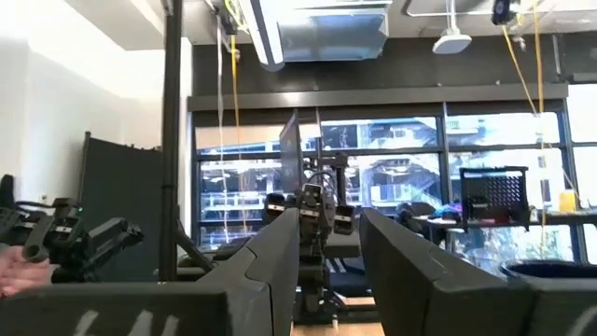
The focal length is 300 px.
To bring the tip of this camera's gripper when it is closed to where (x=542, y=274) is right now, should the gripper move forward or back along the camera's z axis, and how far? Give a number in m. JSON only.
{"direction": "forward", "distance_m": 0.188}

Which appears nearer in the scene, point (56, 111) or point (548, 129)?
point (56, 111)

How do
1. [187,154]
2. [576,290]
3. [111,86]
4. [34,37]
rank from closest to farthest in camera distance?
[576,290] < [34,37] < [111,86] < [187,154]

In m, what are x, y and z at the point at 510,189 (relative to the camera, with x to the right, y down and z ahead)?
(1.558, 0.153, 2.259)

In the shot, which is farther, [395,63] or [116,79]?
[395,63]

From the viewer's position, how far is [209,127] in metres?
4.09

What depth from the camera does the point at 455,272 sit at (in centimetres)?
6.2

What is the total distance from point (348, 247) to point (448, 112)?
359.0 centimetres

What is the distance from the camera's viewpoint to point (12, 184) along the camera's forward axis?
7.834ft

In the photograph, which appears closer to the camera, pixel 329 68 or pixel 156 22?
pixel 156 22

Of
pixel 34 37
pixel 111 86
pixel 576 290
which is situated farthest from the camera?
pixel 111 86

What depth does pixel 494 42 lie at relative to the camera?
4.03m

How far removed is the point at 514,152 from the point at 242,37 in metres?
3.98

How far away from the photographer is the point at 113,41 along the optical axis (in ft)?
11.64

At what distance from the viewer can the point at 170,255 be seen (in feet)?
2.53

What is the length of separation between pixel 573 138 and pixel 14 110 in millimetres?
6133

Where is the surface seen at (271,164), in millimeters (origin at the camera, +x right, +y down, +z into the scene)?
(-428, -52, 4004)

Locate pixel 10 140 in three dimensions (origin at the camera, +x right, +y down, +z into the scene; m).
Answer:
(-2.369, -0.227, 2.411)

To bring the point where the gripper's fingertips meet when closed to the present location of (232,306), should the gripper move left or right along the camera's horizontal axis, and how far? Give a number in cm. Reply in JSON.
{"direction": "left", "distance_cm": 1.9}

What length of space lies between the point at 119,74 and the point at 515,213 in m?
4.26

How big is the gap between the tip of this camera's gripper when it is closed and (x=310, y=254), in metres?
0.62

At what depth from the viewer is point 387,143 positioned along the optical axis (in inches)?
158.69

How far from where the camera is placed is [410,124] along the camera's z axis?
159.27 inches

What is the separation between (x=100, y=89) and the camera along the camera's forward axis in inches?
128.60

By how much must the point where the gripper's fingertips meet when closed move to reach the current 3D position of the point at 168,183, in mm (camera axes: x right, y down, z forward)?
(-366, 20, 677)

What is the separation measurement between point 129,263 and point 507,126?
481.5cm

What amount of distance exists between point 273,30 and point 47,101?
217.4 centimetres
